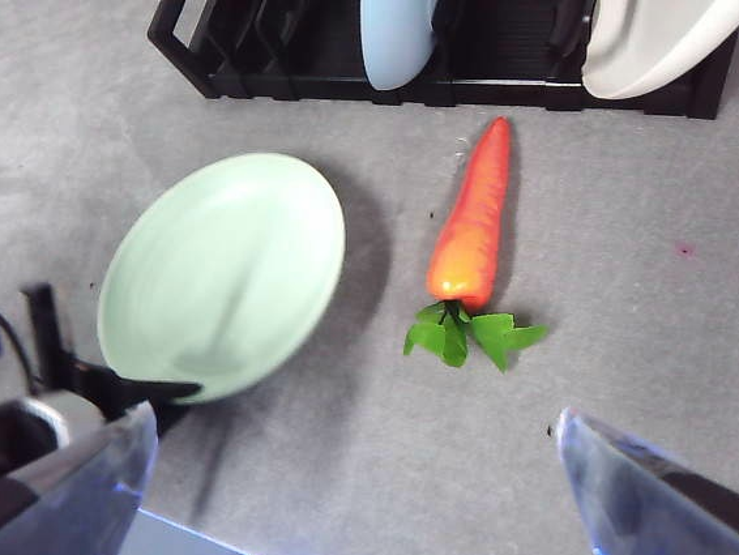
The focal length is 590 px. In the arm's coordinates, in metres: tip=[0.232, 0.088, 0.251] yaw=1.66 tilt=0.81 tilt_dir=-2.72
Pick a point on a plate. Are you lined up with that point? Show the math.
Plate: pixel (227, 267)
Spot straight below the gripper: (490, 500)
Offset right in the picture: about -0.182 m
Offset up in the picture: about 0.171 m
Picture right, in the arm's axes = (cos(yaw), sin(yaw)) = (cos(1.66), sin(1.66)) = (-0.089, 0.996)
Picture up, in the arm's axes = (-sin(yaw), cos(yaw)) = (-0.996, -0.089)
Move = offset right * picture right + offset up * picture up = -0.182 * (-0.089, 0.996) + 0.171 * (-0.996, -0.089) = (-0.154, -0.196) m
Target = tip + move = (0.232, 0.088) + (-0.154, -0.196) = (0.078, -0.108) m
Length of the move = sqrt((-0.154)^2 + (-0.196)^2) = 0.249 m
Lined up (within 0.02 m)? 0.249 >= 0.02, so no
